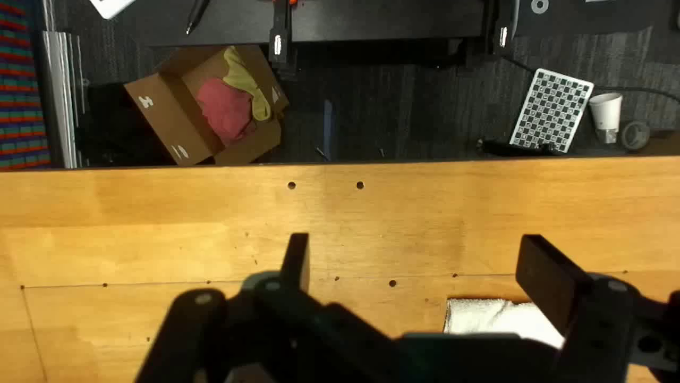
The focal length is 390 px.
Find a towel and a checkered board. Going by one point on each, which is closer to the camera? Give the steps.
Towel: at (475, 315), depth ≈ 48.4 cm
Checkered board: at (558, 96), depth ≈ 125.8 cm
Compare the depths: 48.4 < 125.8
Closer: towel
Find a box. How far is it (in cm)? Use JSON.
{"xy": [163, 92], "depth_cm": 103.6}
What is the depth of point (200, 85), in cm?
114.1
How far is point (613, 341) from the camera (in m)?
0.085
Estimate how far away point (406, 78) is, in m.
1.246
